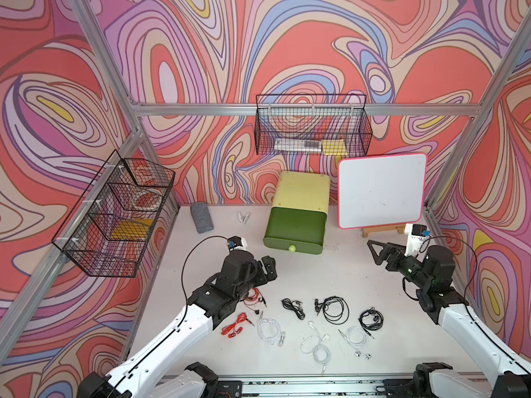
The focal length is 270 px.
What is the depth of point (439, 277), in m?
0.62
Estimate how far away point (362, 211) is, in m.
1.06
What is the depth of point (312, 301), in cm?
93.1
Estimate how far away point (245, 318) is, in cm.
88.6
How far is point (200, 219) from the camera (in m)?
1.14
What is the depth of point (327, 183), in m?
1.00
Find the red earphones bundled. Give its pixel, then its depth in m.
(242, 317), 0.884 m
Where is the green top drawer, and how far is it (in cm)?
(297, 229), 94.0 cm
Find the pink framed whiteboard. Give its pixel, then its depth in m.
(378, 190), 1.027 m
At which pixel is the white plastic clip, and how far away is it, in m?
(241, 219), 1.142 m
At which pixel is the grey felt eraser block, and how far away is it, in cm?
(200, 211), 116.6 cm
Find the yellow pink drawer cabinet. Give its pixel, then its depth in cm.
(296, 189), 97.3 cm
